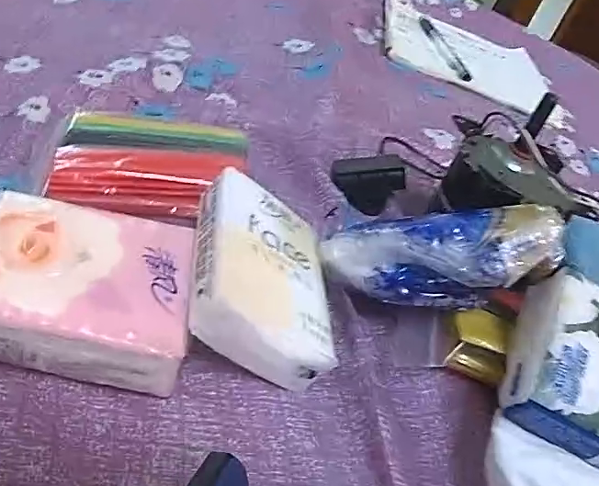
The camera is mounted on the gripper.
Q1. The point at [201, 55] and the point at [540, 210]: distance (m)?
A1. roughly 0.245 m

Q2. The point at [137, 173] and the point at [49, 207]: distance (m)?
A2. roughly 0.050 m

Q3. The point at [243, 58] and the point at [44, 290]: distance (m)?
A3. roughly 0.254 m

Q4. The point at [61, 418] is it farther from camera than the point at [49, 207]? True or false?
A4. false

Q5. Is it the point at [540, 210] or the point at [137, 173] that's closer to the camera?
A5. the point at [540, 210]

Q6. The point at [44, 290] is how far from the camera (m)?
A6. roughly 0.147 m

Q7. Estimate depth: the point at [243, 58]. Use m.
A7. roughly 0.361 m

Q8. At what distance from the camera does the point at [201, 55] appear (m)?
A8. roughly 0.346 m

